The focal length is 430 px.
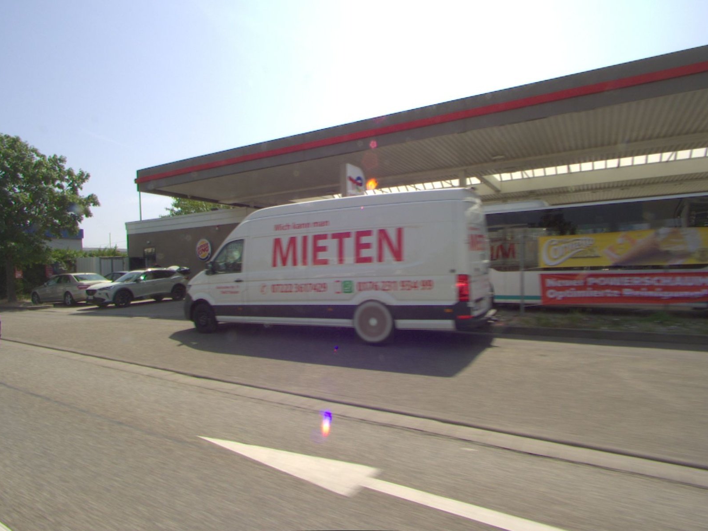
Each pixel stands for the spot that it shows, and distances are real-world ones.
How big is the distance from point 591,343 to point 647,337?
918 millimetres

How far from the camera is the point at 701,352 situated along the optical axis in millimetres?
7101

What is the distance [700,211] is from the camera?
10.2 m

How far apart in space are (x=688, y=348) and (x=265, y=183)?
1525cm

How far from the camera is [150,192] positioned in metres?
19.3

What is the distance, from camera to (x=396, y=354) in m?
7.67

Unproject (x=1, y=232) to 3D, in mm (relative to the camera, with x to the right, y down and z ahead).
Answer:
(-16103, -1469, 19532)

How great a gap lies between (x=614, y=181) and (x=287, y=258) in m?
18.3

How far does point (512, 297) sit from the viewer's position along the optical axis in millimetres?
12395

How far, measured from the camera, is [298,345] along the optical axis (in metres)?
8.60

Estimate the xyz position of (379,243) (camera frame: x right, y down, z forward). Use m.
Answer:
(0.47, -0.38, 8.06)

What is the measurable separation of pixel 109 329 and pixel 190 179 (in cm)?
768

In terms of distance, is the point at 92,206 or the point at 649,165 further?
the point at 92,206

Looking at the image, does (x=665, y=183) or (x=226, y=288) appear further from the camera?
(x=665, y=183)

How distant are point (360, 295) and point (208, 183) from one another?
12.5 metres

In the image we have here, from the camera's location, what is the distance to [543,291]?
10.3m

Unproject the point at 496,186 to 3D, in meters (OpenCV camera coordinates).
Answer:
(7.15, -3.82, 22.07)

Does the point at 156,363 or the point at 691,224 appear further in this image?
the point at 691,224

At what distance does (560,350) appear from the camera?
297 inches

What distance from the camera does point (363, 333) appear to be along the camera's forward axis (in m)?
8.16

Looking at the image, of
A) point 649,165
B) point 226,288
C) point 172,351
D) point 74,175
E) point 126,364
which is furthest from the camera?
point 74,175

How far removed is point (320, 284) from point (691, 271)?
8.65 meters

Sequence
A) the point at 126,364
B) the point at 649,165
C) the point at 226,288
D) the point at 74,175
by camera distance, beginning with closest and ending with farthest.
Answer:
the point at 126,364 < the point at 226,288 < the point at 649,165 < the point at 74,175
